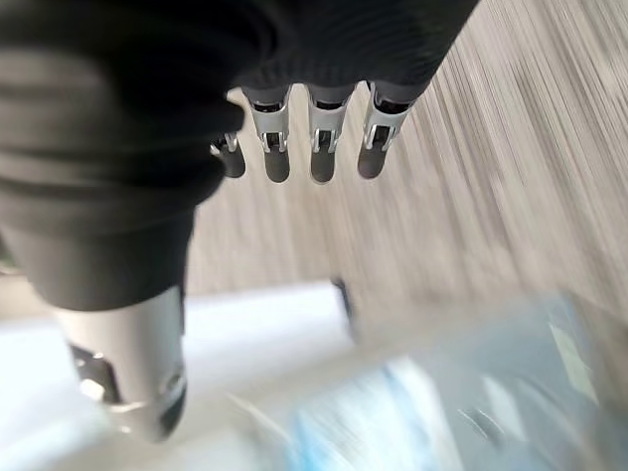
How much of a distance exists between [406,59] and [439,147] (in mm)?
679

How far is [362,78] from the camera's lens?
98 millimetres

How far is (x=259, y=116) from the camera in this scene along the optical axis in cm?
15.1

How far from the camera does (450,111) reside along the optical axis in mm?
704

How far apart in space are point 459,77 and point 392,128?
27.46 inches

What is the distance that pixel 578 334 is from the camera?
522 millimetres

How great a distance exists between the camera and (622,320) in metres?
0.53

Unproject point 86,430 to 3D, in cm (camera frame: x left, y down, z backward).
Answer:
(16.3, 14.0, -21.0)

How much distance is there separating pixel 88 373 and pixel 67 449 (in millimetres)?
215

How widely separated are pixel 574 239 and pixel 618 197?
91 mm

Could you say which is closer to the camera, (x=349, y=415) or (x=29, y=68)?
(x=29, y=68)

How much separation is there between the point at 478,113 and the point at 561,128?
0.518 feet

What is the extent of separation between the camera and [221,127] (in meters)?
0.07

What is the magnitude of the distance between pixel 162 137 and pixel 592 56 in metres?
0.78

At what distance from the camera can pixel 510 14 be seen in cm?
65.3

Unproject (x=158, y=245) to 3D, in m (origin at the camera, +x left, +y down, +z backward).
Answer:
(0.031, 0.002, -0.061)

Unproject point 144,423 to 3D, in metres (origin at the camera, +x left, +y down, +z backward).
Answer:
(0.047, 0.052, -0.082)

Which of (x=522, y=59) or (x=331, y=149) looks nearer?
(x=331, y=149)

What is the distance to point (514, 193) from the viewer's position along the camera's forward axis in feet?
2.16

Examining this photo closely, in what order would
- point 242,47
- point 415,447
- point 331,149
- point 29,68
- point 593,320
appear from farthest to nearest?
1. point 593,320
2. point 415,447
3. point 331,149
4. point 242,47
5. point 29,68

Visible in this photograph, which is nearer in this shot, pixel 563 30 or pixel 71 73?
pixel 71 73

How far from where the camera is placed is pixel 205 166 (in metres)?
0.07

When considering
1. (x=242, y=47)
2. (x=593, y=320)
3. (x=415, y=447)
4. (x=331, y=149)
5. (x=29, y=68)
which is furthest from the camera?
(x=593, y=320)
